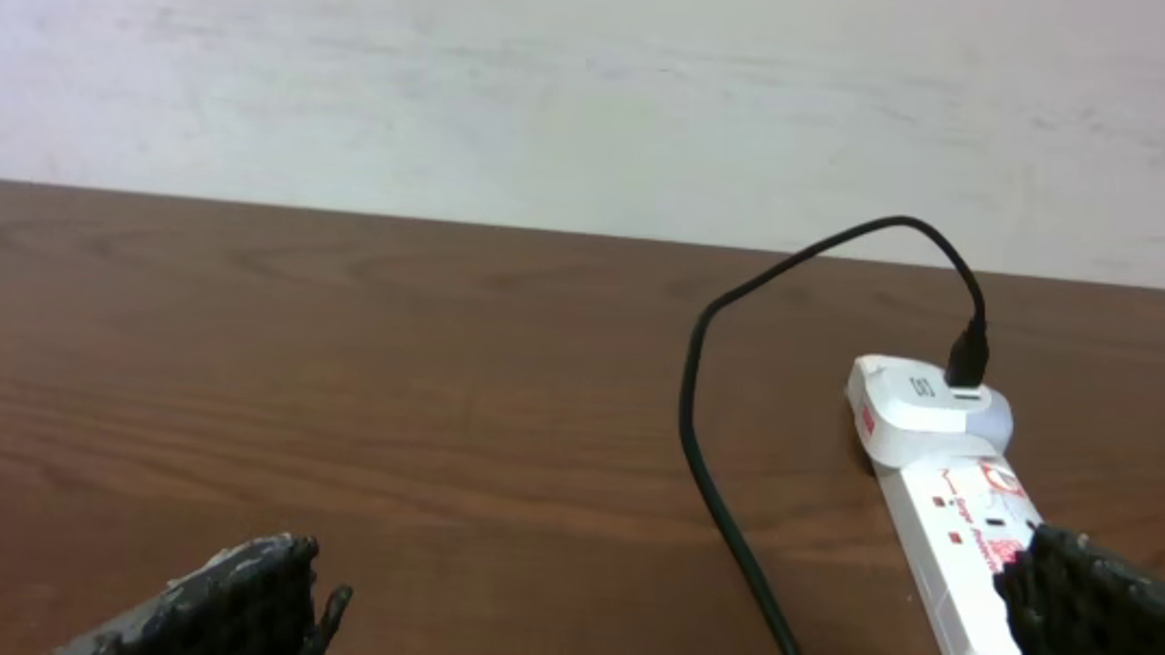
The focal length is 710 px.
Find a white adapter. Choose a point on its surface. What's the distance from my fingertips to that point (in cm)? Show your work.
Where the fingertips would meet: pixel (647, 602), depth: about 9.5 cm
White adapter: pixel (931, 426), depth: about 32.8 cm
Forward = object depth - fingertip depth = 32.8 - 9.5 = 23.3 cm
Right of the fingertips: about 13.2 cm
Down from the fingertips: about 0.4 cm
Distance = sqrt(forward^2 + right^2 + down^2) = sqrt(23.3^2 + 13.2^2 + 0.4^2) = 26.8 cm
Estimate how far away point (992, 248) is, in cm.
59.5
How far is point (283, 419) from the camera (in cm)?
36.9
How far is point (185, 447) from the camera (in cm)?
34.5
